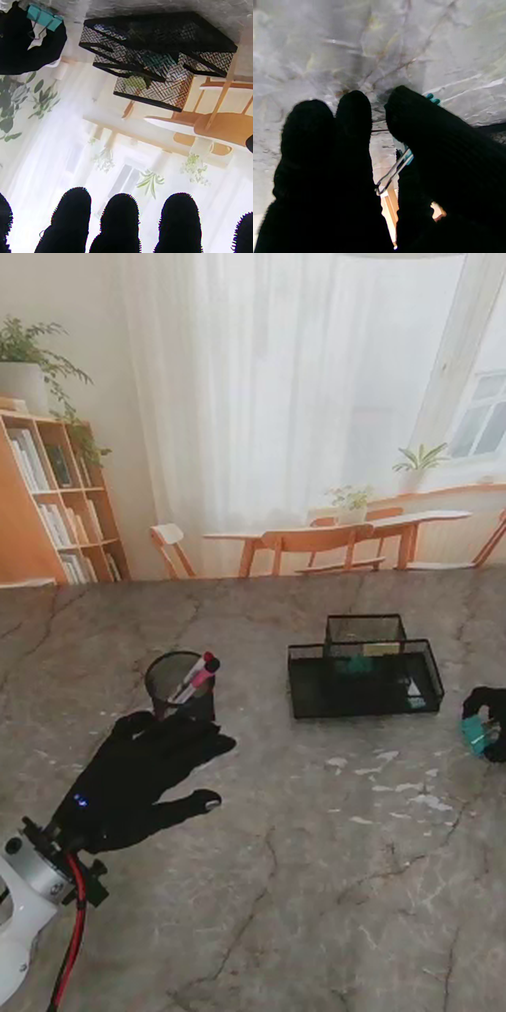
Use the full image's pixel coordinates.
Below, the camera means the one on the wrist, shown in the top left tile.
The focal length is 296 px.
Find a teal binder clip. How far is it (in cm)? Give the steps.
Pixel: (45, 17)
Edge pixels: (27, 10), (59, 25)
Apparent span = sqrt((59 - 27)^2 + (25 - 10)^2) = 35 px
Physical span: about 5.3 cm
Depth = focal length * physical span / apparent span = 296 * 5.3 / 35 = 44.8 cm
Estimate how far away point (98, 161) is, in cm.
82.7
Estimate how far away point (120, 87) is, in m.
0.46
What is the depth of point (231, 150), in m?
0.54
